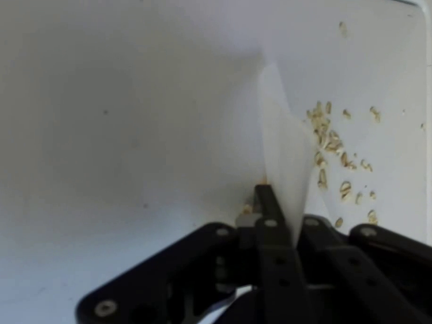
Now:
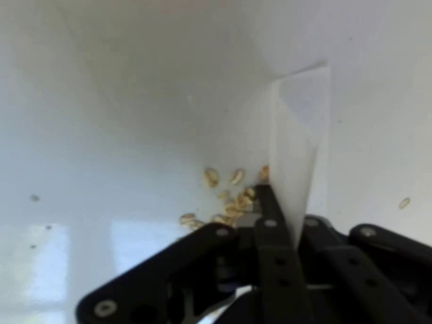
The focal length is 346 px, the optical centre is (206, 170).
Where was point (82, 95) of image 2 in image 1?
out of view
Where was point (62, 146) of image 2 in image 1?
out of view
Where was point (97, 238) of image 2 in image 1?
out of view
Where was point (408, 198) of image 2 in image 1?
hidden
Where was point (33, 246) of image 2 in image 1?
out of view
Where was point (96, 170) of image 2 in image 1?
out of view
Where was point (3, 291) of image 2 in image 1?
out of view
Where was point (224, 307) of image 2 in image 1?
on the gripper
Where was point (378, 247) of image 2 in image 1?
on the gripper
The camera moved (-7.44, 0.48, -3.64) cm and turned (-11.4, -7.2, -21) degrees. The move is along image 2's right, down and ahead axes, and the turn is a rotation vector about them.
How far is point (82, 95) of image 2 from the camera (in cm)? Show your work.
In image 1: out of view, so can't triangulate
Estimated depth ≈ 12.5 cm
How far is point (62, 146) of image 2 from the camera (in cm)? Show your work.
In image 1: out of view, so can't triangulate
Estimated depth ≈ 12.9 cm
